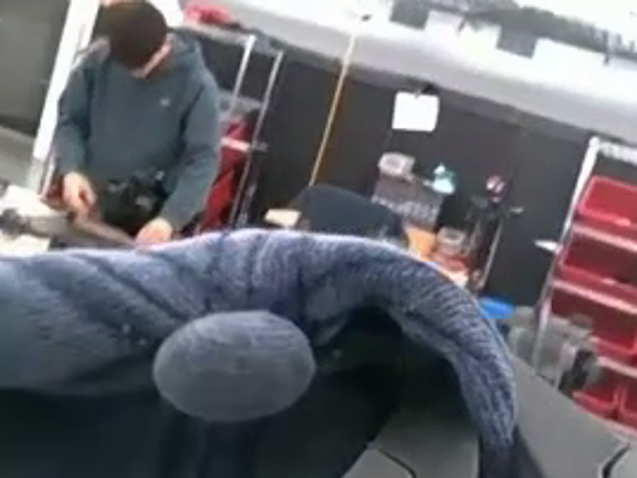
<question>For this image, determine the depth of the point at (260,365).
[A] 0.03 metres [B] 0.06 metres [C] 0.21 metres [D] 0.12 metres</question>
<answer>[D]</answer>
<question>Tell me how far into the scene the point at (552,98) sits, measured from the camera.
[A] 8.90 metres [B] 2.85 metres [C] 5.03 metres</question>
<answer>[C]</answer>
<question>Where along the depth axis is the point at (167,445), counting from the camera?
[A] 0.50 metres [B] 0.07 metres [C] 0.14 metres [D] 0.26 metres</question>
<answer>[C]</answer>
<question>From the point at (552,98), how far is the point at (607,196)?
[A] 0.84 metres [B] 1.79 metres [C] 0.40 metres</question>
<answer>[A]</answer>
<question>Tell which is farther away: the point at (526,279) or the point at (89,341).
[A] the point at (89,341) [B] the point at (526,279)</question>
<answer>[B]</answer>
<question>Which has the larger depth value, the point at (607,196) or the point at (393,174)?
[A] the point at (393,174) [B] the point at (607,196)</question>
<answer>[A]</answer>
